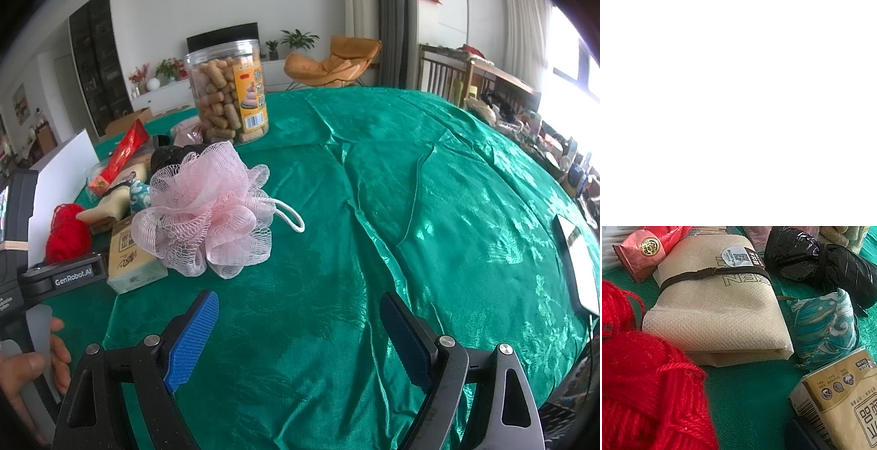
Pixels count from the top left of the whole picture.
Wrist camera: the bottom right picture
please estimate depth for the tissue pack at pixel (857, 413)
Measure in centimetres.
9.8
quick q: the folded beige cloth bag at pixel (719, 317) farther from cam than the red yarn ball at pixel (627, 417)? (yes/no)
yes
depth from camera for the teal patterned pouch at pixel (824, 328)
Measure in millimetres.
121
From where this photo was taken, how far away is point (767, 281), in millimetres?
137
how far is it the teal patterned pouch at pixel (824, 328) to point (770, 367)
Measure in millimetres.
38
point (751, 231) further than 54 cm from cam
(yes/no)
no
